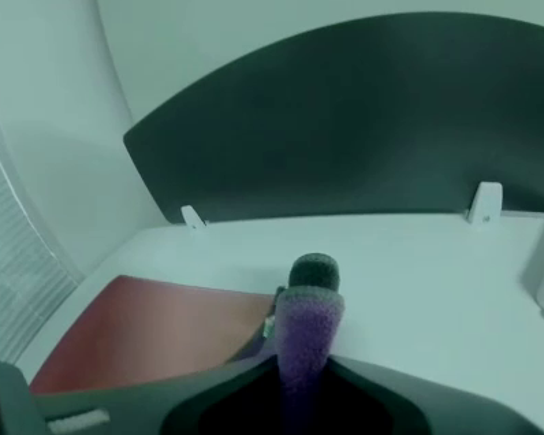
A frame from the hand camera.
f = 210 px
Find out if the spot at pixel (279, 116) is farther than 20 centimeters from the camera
Yep
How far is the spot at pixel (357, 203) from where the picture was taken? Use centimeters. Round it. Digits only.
31
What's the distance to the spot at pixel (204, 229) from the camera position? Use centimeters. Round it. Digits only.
48
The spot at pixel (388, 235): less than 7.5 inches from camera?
Nope
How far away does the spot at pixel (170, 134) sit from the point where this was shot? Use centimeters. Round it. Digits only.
38
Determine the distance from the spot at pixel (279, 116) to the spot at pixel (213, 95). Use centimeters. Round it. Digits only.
11
